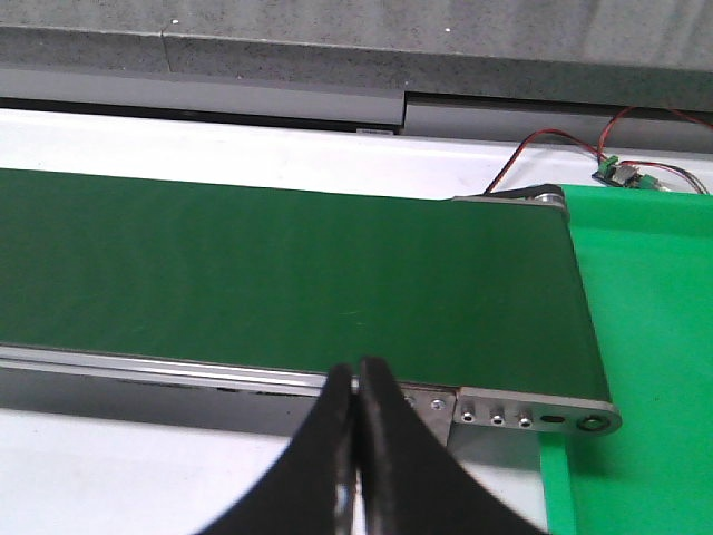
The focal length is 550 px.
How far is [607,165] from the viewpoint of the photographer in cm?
50.3

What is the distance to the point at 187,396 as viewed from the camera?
12.69 inches

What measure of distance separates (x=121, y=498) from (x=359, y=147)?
0.362m

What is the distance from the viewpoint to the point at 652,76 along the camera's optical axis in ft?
1.553

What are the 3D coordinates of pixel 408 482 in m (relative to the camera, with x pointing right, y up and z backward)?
(0.007, -0.029, -0.071)

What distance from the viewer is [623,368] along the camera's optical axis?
1.188 feet

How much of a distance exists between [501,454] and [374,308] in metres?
0.115

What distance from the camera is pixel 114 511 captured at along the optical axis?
0.991 ft

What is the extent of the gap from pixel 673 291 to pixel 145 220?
38.1 cm

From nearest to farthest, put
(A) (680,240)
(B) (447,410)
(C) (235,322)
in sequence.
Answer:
1. (B) (447,410)
2. (C) (235,322)
3. (A) (680,240)

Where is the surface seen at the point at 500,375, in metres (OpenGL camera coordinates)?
(0.076, -0.062, -0.284)

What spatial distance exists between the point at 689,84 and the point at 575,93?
0.300 ft

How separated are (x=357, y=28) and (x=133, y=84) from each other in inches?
9.09

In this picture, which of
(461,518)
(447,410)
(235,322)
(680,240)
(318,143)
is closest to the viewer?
(461,518)

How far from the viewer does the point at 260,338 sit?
301 millimetres

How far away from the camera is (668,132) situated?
52.6 cm

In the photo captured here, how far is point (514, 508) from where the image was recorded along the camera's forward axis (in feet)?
0.998

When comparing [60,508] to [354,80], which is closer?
[60,508]

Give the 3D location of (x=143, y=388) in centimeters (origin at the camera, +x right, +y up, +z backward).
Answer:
(-12.5, -8.0, -32.9)

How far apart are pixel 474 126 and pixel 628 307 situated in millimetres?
238

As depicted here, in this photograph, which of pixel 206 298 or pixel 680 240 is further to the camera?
pixel 680 240

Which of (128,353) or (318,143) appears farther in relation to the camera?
(318,143)

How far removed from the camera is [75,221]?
0.368 m
